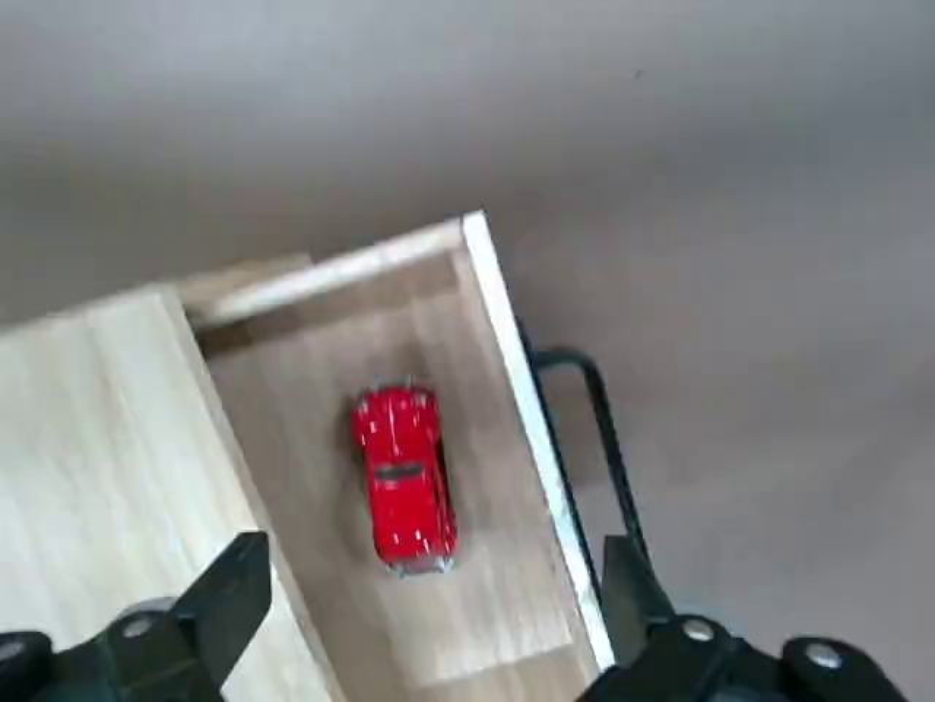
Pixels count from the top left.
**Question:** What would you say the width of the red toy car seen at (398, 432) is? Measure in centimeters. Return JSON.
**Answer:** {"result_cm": 4.2}

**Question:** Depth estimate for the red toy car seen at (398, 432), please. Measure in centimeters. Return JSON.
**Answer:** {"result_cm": 28.9}

